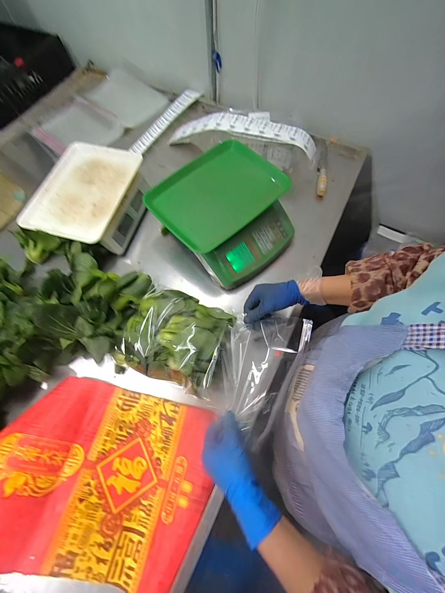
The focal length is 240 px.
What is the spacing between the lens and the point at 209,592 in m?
0.961

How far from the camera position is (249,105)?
0.735 m

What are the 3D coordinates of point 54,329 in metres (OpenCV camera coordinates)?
(-0.315, 0.061, 0.449)

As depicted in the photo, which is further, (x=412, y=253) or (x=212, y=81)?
(x=212, y=81)

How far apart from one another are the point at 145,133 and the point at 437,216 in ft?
3.374

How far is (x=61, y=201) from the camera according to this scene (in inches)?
22.78

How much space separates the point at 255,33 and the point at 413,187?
65.0 cm

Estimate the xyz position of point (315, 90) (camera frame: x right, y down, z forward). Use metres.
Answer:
(0.242, -0.538, 0.627)

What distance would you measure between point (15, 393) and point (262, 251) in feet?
2.066

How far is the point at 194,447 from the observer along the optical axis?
1.461 feet

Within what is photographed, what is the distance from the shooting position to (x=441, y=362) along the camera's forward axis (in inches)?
7.76

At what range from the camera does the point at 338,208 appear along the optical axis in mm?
704

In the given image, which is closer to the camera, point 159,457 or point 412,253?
point 412,253

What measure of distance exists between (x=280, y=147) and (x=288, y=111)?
194 millimetres

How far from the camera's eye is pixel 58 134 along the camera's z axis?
31.10 inches

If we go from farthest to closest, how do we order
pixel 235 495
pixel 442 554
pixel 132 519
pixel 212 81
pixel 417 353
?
pixel 212 81 → pixel 132 519 → pixel 235 495 → pixel 417 353 → pixel 442 554

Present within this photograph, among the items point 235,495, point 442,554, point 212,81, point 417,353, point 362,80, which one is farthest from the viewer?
point 212,81

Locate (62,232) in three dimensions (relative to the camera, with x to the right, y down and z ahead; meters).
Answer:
(-0.359, -0.143, 0.541)

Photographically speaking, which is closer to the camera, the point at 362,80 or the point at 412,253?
the point at 412,253

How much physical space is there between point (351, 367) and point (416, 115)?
28.14 inches

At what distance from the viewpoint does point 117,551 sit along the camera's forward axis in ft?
1.300

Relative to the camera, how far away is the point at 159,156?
0.767m

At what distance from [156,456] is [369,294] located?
0.477 meters
